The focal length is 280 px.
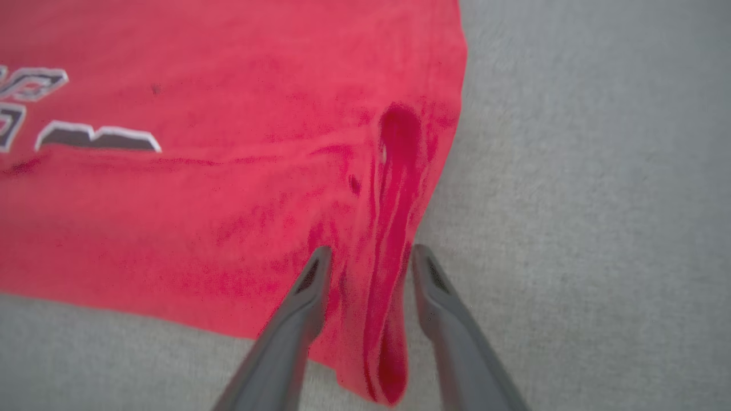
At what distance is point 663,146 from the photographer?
14.2 cm

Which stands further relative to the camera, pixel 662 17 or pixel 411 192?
pixel 662 17

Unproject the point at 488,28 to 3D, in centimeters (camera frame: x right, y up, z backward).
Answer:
(7.4, 10.5, -16.2)

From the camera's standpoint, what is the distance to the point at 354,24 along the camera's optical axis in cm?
14.8

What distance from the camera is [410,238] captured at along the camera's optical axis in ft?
0.393

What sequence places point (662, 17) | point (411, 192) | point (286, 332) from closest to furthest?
point (286, 332)
point (411, 192)
point (662, 17)

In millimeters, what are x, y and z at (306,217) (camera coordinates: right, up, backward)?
(-26, -5, -126)

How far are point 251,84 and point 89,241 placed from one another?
0.367 ft

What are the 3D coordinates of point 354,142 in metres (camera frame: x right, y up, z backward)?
(-0.005, 0.029, -0.131)

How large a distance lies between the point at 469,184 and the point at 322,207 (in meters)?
0.072

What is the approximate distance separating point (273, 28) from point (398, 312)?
158 mm

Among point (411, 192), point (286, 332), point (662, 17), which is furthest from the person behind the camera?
point (662, 17)

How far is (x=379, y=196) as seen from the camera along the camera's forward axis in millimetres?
118

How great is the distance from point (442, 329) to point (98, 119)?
0.632ft

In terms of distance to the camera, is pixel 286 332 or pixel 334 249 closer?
pixel 286 332

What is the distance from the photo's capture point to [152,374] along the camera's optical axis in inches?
5.06

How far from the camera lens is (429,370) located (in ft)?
0.405

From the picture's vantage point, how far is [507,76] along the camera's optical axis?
0.500 ft

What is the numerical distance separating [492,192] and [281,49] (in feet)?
0.431

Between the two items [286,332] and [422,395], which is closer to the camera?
[286,332]

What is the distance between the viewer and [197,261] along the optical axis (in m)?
0.128

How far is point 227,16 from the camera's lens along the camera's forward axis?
0.499 ft

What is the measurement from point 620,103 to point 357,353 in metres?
0.188
